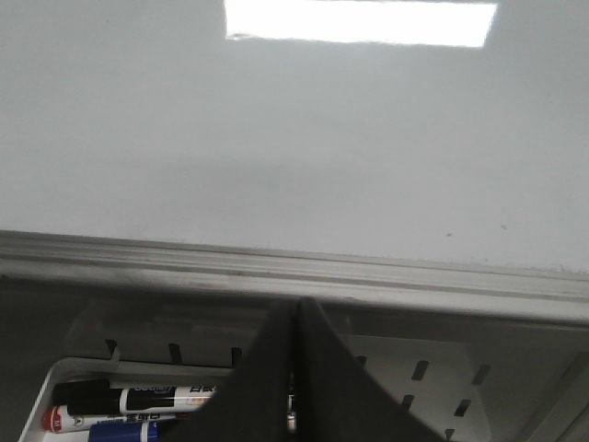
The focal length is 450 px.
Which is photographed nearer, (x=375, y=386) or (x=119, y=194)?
(x=375, y=386)

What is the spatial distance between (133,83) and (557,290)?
0.208 meters

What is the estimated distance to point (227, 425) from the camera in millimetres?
64

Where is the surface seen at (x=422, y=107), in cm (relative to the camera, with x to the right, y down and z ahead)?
(5.8, -4.8, 21.0)

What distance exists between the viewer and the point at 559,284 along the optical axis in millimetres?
199

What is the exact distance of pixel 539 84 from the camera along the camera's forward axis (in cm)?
21.5

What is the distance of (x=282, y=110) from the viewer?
0.206 metres

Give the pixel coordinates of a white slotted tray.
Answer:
(433, 373)

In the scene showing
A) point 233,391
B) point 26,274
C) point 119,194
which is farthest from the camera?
point 119,194

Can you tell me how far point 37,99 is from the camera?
20.0cm

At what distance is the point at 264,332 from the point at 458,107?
0.161m

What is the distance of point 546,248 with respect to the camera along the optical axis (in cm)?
20.3

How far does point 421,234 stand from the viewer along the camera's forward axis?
0.201 meters

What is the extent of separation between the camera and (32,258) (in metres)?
0.184

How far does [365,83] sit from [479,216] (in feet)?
0.261

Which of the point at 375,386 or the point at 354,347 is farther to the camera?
the point at 354,347

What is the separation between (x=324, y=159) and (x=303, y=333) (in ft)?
0.396

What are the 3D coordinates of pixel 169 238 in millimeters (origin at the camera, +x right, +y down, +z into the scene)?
(-57, 12, 201)
